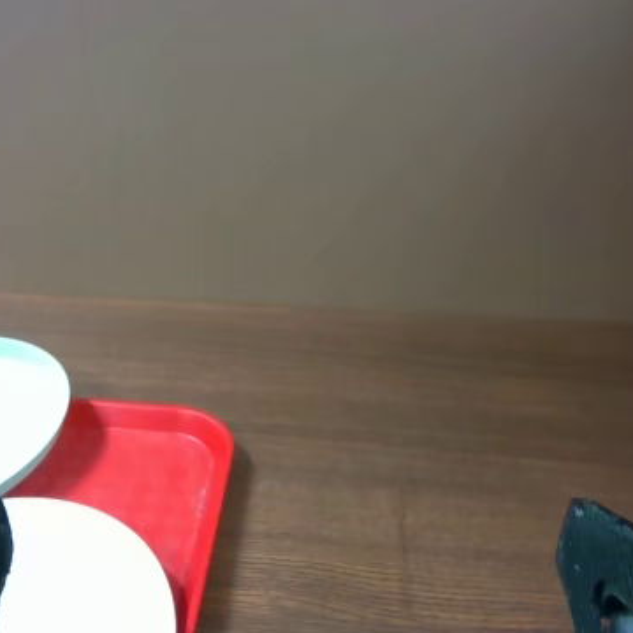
### Align with the red tray @ (x=139, y=458): left or right? Use a full sentence.
To bring the tool in line with the red tray @ (x=139, y=458), nudge it left.

### Find the depth of the red tray @ (x=139, y=458). Report lengths in cm. No need to be exact. Use a full sentence.
Judging by eye, the red tray @ (x=139, y=458) is 39 centimetres from the camera.

